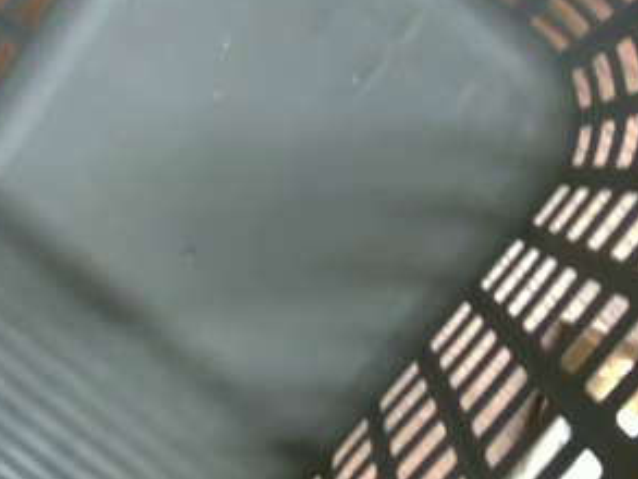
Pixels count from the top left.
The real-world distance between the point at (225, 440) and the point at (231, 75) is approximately 7 inches.
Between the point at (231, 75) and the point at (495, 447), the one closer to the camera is the point at (495, 447).
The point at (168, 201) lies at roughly 14 inches from the camera.
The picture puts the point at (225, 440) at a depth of 14 inches.
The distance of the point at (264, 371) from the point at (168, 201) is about 4 inches.
